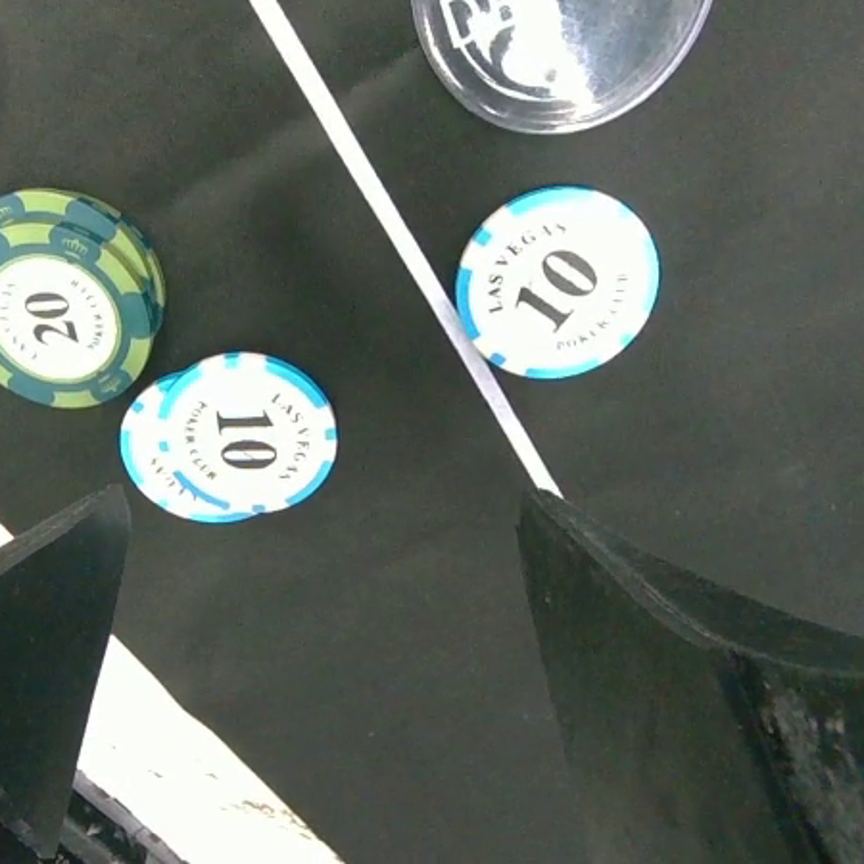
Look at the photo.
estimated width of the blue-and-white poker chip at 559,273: 0.040 m.
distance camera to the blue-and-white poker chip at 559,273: 0.149 m.
